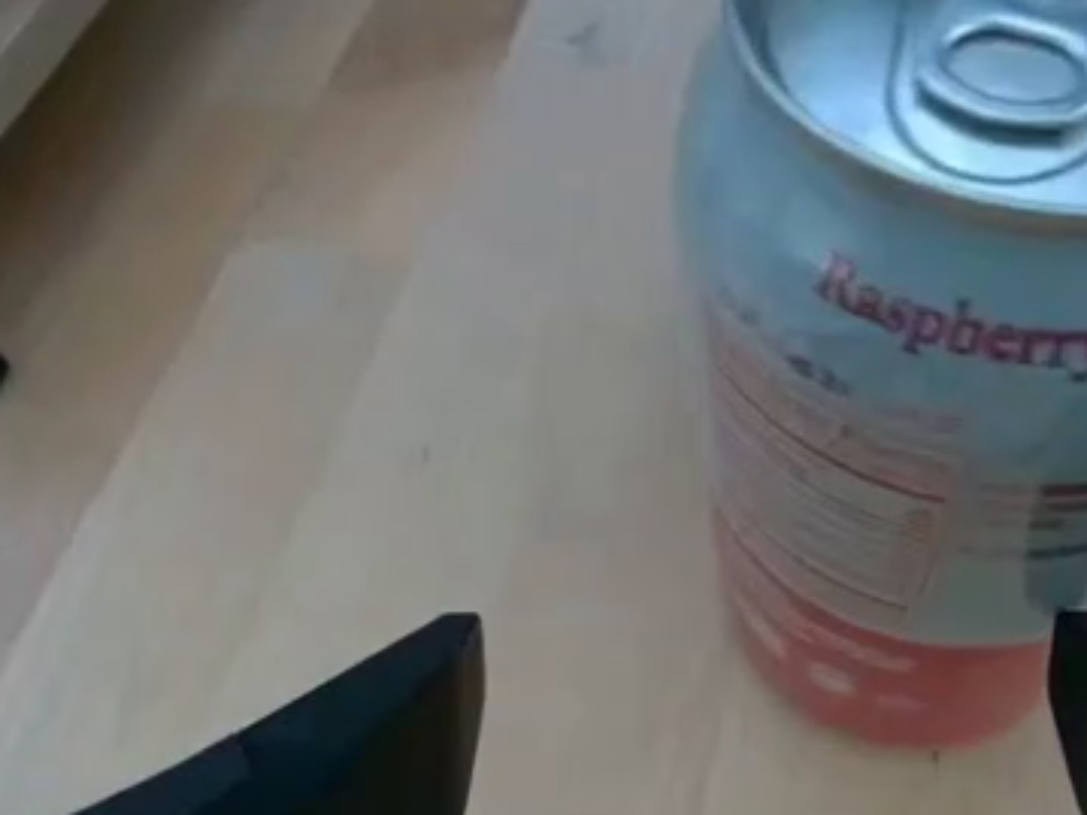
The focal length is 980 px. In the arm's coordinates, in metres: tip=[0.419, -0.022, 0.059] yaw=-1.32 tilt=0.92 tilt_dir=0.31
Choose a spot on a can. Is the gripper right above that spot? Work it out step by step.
Can: pixel (1015, 322)
Going straight down, the gripper lands at: (751, 806)
Gap right in the image ≈ 0.021 m
Gap up in the image ≈ 0.010 m
Image right, in the arm's axes = (cos(yaw), sin(yaw)) = (cos(-1.32), sin(-1.32)) = (0.248, -0.969)
Image up, in the arm's axes = (-sin(yaw), cos(yaw)) = (0.969, 0.248)
Move = gap right × image right + gap up × image up = 0.021 × (0.248, -0.969) + 0.010 × (0.969, 0.248) = (0.015, -0.018) m
New position = tip + move = (0.419, -0.022) + (0.015, -0.018) = (0.434, -0.040) m
Length of the move = √(0.015² + (-0.018)²) = 0.023 m
Lined up (within 0.02 m)? 0.023 ≥ 0.02, so no
